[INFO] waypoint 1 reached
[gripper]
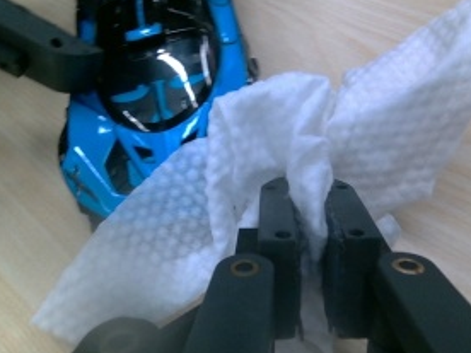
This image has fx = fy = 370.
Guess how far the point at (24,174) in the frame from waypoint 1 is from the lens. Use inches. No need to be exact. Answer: 6
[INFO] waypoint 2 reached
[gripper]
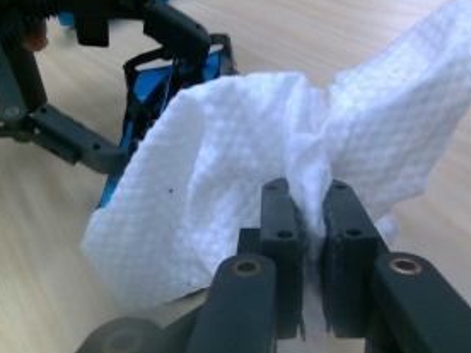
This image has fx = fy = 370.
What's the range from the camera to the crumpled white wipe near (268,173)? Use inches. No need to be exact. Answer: 4
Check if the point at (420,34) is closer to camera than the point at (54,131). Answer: yes
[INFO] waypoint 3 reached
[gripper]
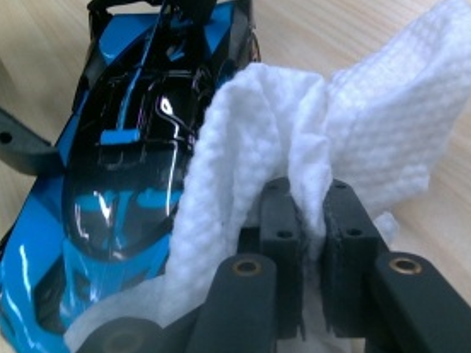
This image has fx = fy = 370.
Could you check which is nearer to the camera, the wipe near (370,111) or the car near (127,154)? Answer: wipe
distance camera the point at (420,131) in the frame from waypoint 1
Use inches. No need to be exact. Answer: 3
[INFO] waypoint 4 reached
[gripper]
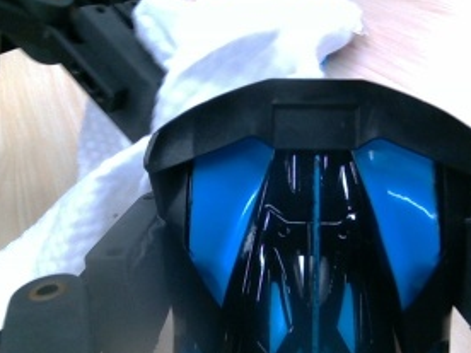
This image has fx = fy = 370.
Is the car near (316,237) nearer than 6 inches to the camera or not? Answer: yes
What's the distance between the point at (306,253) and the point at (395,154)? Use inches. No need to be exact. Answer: 1
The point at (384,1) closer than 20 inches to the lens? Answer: yes
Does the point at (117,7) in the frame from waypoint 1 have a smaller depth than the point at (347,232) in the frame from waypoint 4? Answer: no
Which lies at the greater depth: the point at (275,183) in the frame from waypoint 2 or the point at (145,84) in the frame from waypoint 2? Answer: point at (145,84) in the frame from waypoint 2
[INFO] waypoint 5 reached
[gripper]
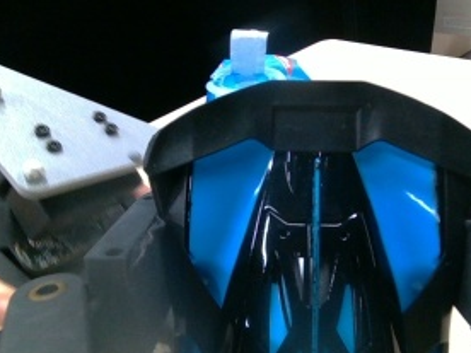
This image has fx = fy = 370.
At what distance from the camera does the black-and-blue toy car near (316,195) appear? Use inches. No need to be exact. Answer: 3
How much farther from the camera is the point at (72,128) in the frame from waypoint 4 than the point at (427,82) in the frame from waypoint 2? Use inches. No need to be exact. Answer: 10
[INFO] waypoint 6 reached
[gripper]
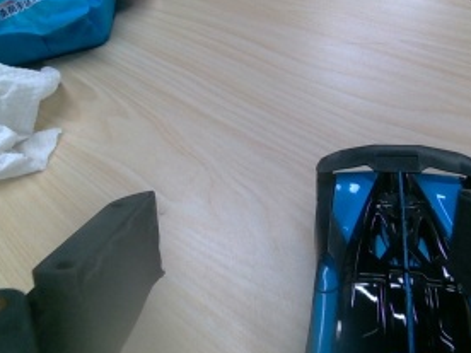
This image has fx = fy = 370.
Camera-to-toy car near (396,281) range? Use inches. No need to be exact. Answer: 5
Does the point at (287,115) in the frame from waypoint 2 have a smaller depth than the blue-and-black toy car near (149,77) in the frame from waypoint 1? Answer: yes
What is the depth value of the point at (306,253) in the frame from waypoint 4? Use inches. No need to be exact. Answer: 3
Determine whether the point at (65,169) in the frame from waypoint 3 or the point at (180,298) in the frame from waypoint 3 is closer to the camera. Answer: point at (180,298) in the frame from waypoint 3
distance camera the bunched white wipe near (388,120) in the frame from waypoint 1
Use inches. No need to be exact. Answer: 3
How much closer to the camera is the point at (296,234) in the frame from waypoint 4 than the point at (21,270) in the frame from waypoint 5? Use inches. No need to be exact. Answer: 3
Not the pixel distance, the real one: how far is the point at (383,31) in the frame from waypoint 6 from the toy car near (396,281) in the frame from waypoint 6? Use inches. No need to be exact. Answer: 8
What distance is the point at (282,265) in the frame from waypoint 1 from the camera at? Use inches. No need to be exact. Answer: 3
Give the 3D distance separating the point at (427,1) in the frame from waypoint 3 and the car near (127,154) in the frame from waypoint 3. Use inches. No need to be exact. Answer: 6
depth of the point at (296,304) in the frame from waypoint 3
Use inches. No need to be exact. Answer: 3
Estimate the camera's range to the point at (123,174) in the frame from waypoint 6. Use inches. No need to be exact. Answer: 9
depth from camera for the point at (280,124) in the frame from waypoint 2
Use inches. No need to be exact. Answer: 3
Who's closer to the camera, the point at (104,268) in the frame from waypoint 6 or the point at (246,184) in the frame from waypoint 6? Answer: point at (104,268) in the frame from waypoint 6
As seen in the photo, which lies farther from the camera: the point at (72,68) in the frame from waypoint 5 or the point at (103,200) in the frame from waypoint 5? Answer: point at (72,68) in the frame from waypoint 5
